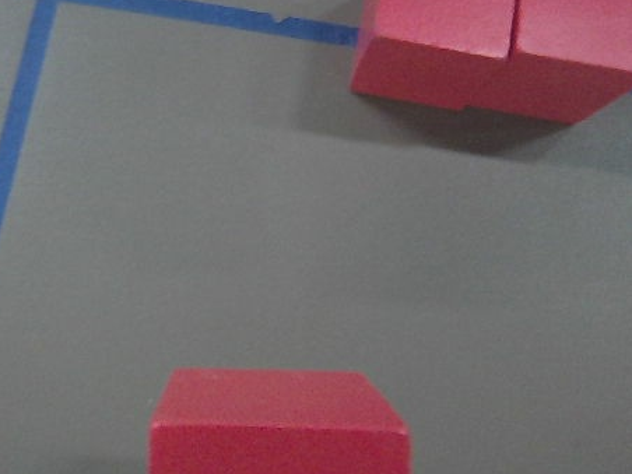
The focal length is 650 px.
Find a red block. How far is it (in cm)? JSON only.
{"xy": [274, 462], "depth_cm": 12.8}
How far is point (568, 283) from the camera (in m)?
0.264
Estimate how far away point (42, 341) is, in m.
0.260
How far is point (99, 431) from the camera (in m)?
0.253
